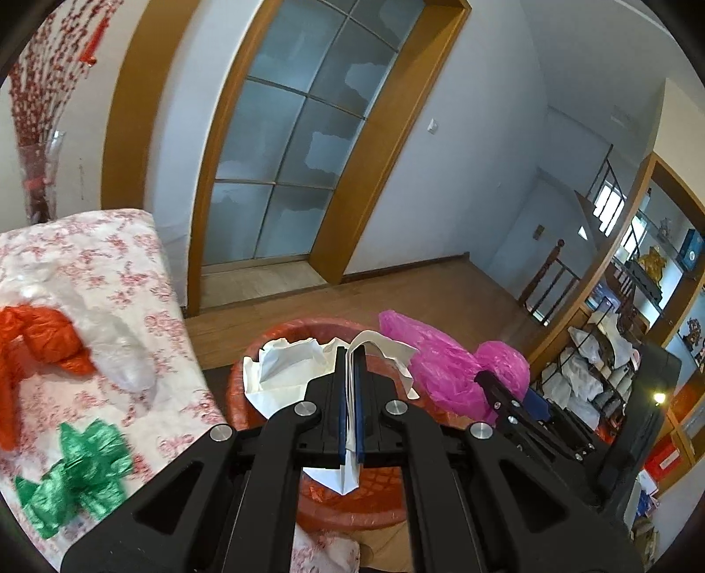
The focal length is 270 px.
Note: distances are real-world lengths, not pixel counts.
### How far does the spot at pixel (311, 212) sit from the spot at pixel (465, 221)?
1.97 m

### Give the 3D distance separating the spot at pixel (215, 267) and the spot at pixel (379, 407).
1.58 m

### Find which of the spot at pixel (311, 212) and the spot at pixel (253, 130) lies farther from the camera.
The spot at pixel (311, 212)

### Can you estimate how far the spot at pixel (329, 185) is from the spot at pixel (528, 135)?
2.98 m

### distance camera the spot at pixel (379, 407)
0.08 m

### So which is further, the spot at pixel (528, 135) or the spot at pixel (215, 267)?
The spot at pixel (528, 135)

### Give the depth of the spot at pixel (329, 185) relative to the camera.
1.64 m

